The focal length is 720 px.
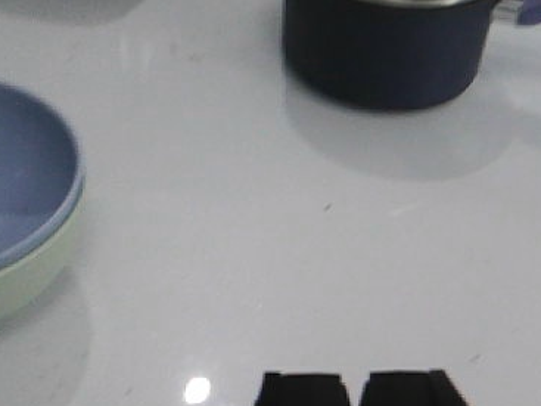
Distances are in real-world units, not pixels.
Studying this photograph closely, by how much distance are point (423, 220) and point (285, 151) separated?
4.34 inches

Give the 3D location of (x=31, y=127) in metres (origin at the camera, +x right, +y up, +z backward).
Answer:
(-0.126, 0.040, -0.404)

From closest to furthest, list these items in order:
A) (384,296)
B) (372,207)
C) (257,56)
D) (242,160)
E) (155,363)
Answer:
(155,363)
(384,296)
(372,207)
(242,160)
(257,56)

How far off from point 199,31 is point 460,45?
0.729ft

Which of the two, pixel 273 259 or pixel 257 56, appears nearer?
pixel 273 259

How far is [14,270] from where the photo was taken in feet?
1.103

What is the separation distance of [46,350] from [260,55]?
312 mm

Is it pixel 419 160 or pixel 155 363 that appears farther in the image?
pixel 419 160

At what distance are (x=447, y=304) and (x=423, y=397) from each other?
308mm

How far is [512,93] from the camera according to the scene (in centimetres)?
57.4

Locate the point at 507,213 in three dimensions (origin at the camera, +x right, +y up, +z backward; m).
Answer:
(0.155, -0.007, -0.464)

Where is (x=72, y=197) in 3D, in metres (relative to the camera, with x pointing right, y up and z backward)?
(-0.094, 0.003, -0.361)

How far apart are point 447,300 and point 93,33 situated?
0.370 meters

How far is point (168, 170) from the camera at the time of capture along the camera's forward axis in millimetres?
483

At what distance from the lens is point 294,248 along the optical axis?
43.3 cm

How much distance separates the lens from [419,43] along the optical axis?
1.642ft

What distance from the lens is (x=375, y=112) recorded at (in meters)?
0.544

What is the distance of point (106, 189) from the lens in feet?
1.532

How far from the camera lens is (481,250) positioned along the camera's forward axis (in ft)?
1.434

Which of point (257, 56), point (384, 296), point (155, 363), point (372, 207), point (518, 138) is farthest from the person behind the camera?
point (257, 56)

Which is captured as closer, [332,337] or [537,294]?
[332,337]

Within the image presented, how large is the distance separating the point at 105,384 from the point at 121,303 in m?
0.051

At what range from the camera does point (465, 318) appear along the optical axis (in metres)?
0.396
